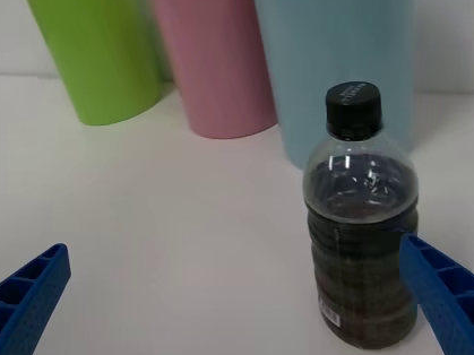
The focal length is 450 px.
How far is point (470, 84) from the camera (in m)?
0.569
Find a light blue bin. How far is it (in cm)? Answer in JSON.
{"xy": [320, 16], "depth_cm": 39.1}
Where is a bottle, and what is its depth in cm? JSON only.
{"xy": [358, 195], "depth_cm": 24.9}
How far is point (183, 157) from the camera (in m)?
0.576
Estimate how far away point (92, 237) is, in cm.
47.0
